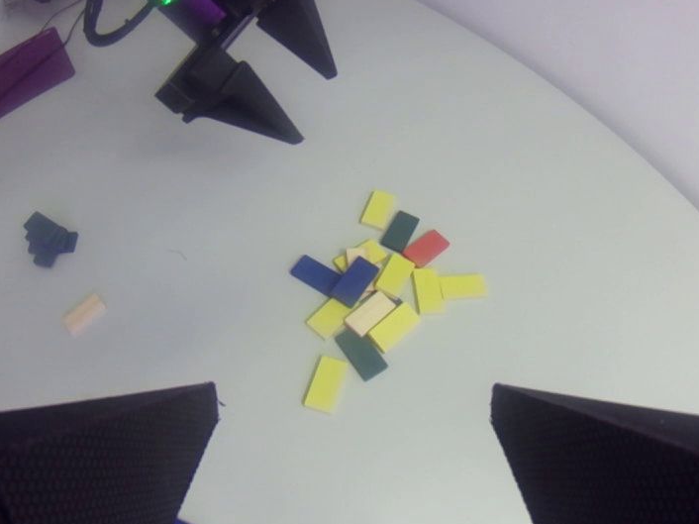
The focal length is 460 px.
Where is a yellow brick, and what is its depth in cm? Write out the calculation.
Position in the image: (331, 368)
Edges: (317, 409), (334, 358)
Size in pixels = √((334 − 317)² + (409 − 358)²) = 54 px
Real size ≈ 4.0 cm
Distance from the camera = focal length × real size ÷ size in pixels = 460 × 4.0 ÷ 54 = 34.1 cm
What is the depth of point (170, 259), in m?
0.37
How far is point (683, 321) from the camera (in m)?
0.39
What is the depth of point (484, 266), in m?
0.40
